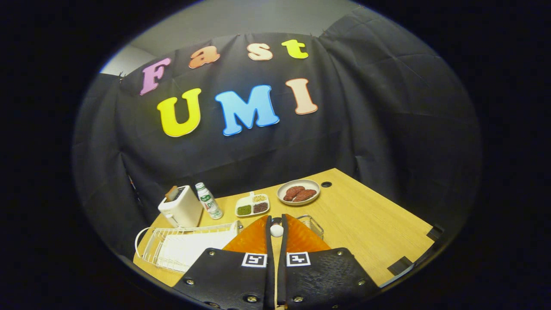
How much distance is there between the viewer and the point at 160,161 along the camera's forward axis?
67.0 centimetres

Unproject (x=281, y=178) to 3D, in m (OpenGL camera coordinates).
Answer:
(0.014, -0.140, -0.932)

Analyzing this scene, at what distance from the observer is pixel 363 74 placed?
0.625 m

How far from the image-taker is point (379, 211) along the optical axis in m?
0.362

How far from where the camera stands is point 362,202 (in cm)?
45.1

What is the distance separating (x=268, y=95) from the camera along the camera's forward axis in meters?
0.798

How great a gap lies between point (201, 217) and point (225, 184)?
12.79 inches

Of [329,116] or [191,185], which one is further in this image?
[329,116]

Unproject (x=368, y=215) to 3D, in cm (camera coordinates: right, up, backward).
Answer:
(29.6, -21.1, -36.6)

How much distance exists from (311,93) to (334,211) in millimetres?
857

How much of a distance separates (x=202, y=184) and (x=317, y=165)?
0.757 metres

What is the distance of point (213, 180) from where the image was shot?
806 mm

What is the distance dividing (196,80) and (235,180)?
80.0 centimetres

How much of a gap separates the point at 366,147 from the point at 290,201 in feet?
2.226

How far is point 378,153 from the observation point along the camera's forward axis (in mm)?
752

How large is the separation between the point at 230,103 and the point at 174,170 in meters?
0.599

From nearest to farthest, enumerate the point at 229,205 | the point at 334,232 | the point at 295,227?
the point at 295,227, the point at 334,232, the point at 229,205

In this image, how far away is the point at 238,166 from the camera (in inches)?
32.94

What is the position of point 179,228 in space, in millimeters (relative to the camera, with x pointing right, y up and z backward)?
(-408, -320, -398)

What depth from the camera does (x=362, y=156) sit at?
89.1 cm

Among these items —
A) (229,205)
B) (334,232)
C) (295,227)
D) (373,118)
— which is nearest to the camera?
(295,227)

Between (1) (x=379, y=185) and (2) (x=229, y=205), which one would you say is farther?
(1) (x=379, y=185)

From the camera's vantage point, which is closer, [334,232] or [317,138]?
[334,232]
